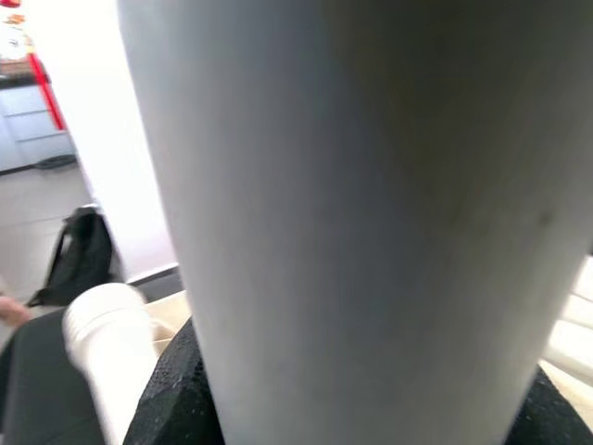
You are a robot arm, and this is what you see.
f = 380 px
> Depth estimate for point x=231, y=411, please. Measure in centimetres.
The camera is 6.4 cm from point x=231, y=411.
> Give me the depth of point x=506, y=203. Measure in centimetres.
4.6 cm from the camera.
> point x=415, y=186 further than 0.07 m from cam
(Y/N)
N
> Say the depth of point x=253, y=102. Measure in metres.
About 0.044 m.
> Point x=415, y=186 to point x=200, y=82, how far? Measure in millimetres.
Just about 29 mm.
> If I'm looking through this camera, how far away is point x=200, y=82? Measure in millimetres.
Maybe 46 mm.
